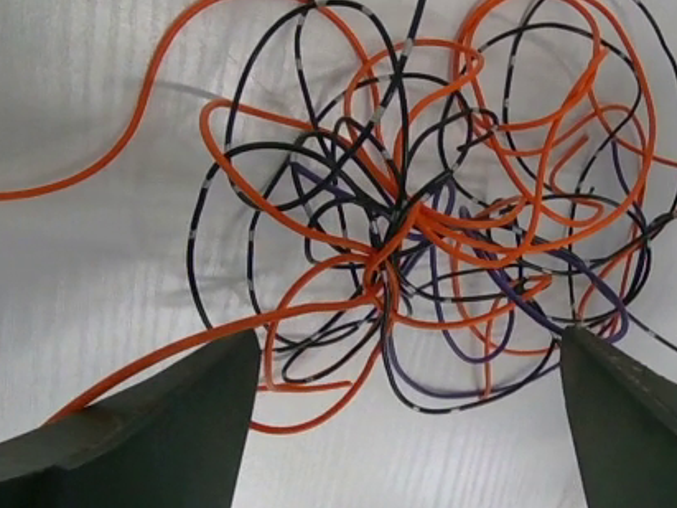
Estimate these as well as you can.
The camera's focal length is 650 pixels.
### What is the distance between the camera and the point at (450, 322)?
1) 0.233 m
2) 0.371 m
1) 0.233 m

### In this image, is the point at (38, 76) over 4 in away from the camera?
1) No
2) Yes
2) Yes

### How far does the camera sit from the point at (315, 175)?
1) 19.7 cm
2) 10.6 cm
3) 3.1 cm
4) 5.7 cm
1) 19.7 cm

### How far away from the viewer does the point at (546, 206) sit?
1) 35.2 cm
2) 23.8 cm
2) 23.8 cm

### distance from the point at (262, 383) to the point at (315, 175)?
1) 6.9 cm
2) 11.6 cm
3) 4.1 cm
1) 6.9 cm

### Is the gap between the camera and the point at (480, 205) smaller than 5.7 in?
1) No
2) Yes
1) No

